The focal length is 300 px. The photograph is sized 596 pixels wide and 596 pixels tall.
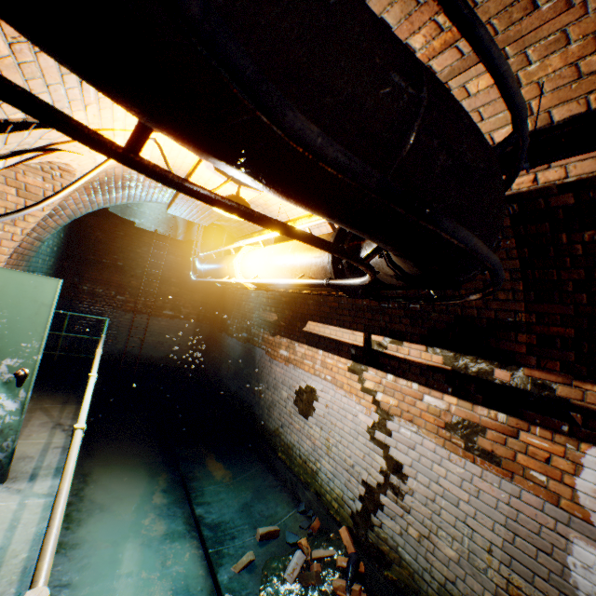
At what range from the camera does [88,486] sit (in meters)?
4.64

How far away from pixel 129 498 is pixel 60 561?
1.21 meters

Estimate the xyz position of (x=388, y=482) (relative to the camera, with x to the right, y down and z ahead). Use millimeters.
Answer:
(1066, 2170, 3498)

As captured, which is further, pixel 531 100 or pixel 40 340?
pixel 40 340

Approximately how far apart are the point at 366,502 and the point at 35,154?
15.7 ft

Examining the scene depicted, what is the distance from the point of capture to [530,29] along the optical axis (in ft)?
4.38

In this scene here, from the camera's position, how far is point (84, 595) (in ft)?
10.1

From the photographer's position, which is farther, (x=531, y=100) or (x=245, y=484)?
(x=245, y=484)

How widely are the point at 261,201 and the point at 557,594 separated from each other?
487cm

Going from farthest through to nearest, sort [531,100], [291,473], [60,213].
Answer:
1. [291,473]
2. [60,213]
3. [531,100]

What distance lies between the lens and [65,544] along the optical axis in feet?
11.8

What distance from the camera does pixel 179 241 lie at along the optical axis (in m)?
10.2

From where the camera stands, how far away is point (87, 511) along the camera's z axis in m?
4.15

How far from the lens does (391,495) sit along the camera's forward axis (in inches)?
135

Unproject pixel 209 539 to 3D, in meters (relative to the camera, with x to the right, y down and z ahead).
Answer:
(-1.17, 3.23, 3.98)

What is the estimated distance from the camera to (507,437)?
262 cm

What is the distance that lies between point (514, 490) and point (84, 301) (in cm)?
1054

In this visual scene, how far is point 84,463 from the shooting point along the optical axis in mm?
5184

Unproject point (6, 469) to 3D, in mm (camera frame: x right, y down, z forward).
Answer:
(-2929, 1724, 2990)

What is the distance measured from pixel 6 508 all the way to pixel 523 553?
4482mm

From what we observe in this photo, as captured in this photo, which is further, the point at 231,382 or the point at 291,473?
the point at 231,382

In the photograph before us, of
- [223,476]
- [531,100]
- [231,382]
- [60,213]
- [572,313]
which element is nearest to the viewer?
[531,100]

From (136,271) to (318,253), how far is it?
905cm
